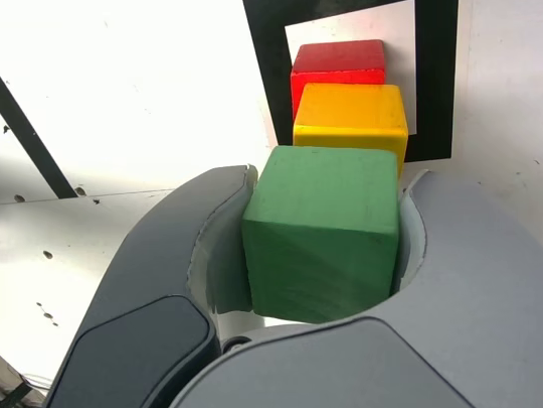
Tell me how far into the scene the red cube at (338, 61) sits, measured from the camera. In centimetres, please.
17.8

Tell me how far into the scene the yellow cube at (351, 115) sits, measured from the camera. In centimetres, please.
14.8

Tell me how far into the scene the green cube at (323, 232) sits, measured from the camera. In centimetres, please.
9.5

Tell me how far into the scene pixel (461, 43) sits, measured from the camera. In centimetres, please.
19.1

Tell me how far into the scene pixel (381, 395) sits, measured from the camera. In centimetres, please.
5.2

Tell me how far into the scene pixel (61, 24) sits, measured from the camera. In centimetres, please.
21.7

